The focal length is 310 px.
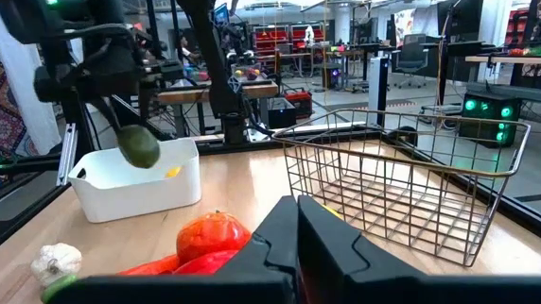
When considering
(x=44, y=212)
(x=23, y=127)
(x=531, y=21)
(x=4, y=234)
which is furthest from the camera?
(x=531, y=21)

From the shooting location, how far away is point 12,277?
1.167 feet

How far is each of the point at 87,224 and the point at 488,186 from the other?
665mm

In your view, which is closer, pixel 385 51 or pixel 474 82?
pixel 474 82

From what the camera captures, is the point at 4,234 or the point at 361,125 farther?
the point at 361,125

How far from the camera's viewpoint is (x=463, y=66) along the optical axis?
343.2 centimetres

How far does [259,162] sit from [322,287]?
625mm

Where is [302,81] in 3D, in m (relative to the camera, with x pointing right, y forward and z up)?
(0.478, 4.696, 1.066)

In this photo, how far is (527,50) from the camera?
2995 mm

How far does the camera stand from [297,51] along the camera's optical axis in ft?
15.252

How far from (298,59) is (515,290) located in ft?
15.766

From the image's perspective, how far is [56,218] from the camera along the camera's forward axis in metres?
0.493

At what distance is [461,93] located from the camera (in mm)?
3551

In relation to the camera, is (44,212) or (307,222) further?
(44,212)

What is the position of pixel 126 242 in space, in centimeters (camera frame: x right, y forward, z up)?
(-19.9, 41.6, -12.4)

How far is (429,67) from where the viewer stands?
3990 mm

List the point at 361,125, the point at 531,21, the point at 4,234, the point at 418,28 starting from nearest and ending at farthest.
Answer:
the point at 4,234 → the point at 361,125 → the point at 531,21 → the point at 418,28

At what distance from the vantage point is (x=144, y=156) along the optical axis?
437 millimetres

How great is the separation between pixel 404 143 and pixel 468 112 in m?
2.902

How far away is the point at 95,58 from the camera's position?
1.173ft

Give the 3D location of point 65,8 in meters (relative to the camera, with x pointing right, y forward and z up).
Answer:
(-0.213, 0.316, 0.149)

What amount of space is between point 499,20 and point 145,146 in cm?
425.8

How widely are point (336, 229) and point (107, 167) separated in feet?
1.957
